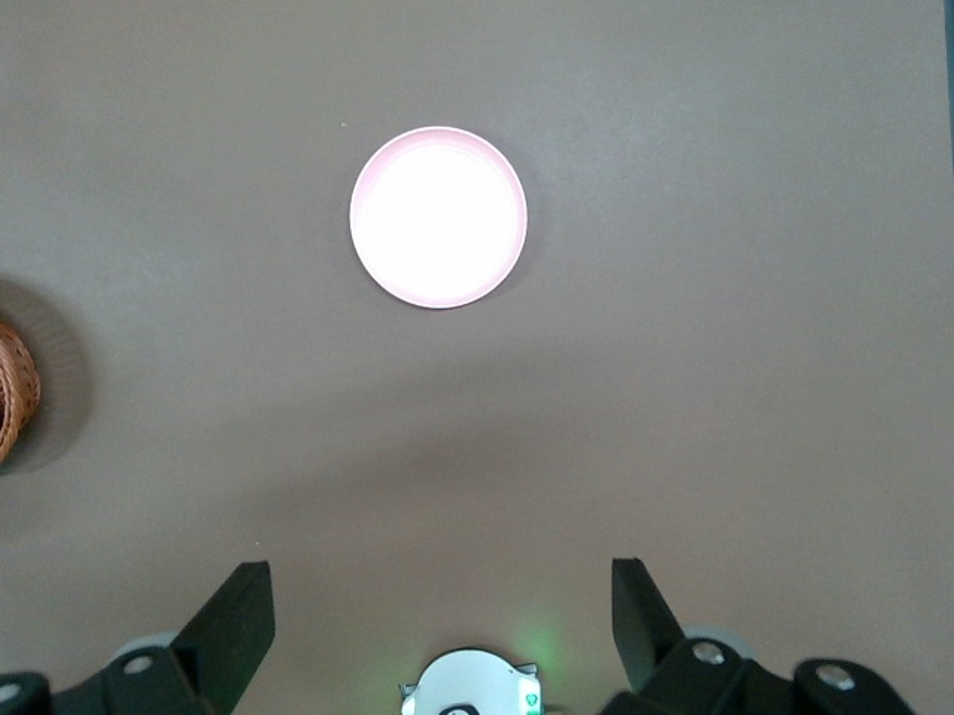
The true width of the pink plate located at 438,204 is 19.4 centimetres.
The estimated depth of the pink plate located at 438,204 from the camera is 64.9 centimetres.
